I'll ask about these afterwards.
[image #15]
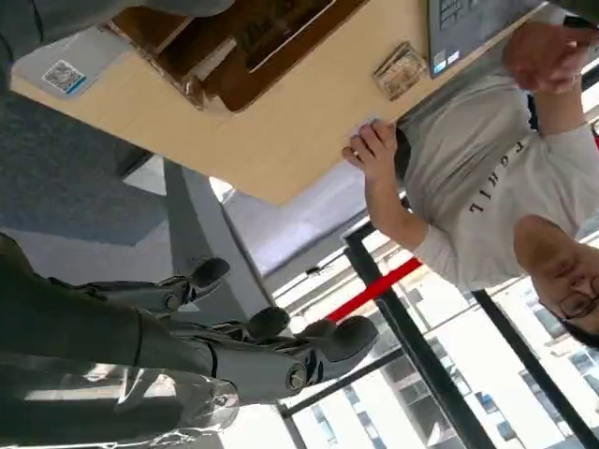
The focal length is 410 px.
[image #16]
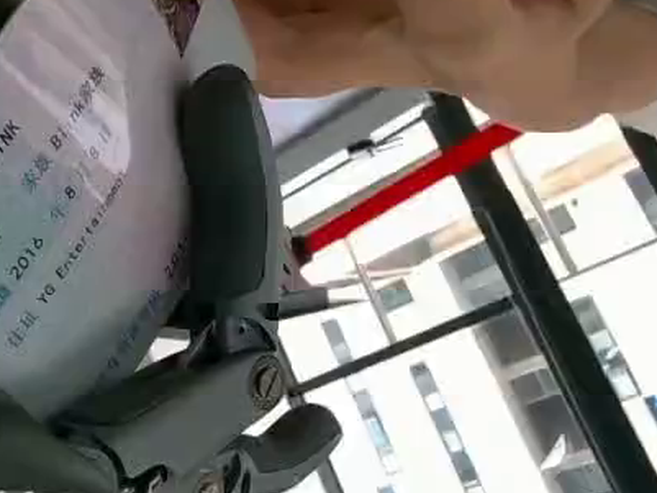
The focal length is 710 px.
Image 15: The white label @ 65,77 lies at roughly 289 mm from the camera.
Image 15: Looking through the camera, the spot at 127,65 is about 339 mm away.
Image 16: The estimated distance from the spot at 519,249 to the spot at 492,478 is 1126 mm.
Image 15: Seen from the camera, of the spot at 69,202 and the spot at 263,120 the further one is the spot at 69,202.
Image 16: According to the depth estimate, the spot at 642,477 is 3044 mm from the camera.
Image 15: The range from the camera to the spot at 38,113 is 1142 mm.
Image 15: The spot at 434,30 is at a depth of 520 mm.
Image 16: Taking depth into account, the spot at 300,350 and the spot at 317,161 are 1115 mm apart.
